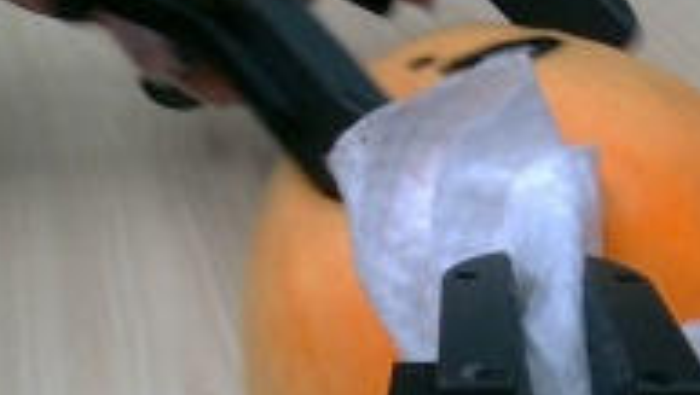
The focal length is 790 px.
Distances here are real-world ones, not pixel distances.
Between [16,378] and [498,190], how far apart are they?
17.9 cm

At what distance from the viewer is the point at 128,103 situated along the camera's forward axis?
343mm

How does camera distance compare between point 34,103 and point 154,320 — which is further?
point 34,103

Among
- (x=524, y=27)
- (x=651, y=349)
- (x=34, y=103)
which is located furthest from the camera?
(x=34, y=103)

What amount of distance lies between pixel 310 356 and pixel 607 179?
0.172ft

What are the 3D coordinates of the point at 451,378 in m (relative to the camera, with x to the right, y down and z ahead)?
(0.010, 0.017, 0.073)

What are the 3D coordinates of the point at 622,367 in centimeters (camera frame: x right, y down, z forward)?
(2.7, 1.7, 7.4)

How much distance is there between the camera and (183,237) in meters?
0.27

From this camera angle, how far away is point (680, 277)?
11.3 cm

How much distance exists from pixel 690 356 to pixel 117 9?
120 millimetres

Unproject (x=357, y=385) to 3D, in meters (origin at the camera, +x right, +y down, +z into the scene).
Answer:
(0.001, 0.027, 0.110)

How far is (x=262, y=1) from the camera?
0.492 feet

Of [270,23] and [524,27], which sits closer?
[270,23]

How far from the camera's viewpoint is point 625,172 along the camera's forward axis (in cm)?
11.9

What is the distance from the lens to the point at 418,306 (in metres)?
0.10

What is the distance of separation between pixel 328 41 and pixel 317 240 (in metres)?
0.04

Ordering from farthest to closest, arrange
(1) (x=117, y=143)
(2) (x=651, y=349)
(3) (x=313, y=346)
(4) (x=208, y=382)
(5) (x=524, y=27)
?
(1) (x=117, y=143)
(4) (x=208, y=382)
(5) (x=524, y=27)
(3) (x=313, y=346)
(2) (x=651, y=349)

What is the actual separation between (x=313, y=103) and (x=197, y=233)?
15.1 cm

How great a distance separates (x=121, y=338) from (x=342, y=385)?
149mm

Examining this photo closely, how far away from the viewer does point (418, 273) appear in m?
0.11

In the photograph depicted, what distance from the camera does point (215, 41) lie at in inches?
5.93

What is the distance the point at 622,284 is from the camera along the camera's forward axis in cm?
9.0

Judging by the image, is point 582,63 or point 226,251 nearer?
point 582,63
